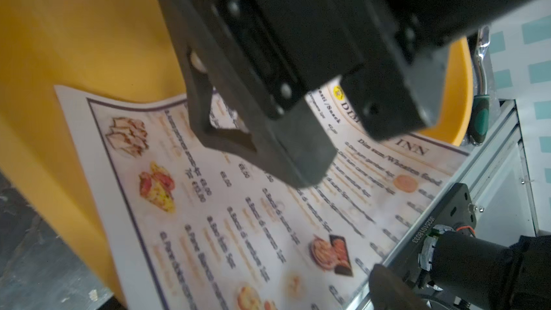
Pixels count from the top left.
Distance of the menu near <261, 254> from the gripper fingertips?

Approximately 0.01 metres

